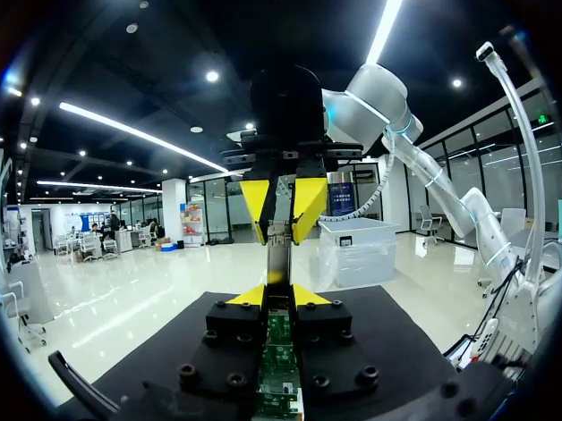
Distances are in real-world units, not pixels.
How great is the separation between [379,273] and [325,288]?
2.523ft

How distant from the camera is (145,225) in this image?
5.740 metres

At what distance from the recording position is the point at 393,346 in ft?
0.903

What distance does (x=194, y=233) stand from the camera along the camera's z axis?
219.64 inches

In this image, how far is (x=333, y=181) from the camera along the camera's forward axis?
194.84 inches

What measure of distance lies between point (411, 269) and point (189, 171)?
249.34 inches

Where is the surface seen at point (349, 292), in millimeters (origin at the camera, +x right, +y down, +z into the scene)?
(245, 294, 598)

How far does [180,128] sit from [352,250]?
3.527 m

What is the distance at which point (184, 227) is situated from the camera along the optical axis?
5.586 metres

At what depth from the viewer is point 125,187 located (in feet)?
15.495

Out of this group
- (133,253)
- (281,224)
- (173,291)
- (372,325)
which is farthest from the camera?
(133,253)

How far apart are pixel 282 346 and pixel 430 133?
17.147ft

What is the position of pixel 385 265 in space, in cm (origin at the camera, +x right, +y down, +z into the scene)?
(139.5, 72.5, 217.0)

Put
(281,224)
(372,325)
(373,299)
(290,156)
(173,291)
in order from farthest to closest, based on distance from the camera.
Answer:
(173,291) > (373,299) > (372,325) > (290,156) > (281,224)

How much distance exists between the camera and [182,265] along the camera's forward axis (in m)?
3.721

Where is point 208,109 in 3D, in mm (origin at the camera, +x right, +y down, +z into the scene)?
(-1180, -1638, 2569)

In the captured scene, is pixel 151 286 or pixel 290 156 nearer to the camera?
pixel 290 156

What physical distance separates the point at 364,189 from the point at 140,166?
6587 millimetres

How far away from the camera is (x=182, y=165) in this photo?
4863 millimetres

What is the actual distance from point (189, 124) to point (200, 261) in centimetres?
298.0

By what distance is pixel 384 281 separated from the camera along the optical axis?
7.102 ft

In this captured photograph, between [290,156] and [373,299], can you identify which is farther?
[373,299]
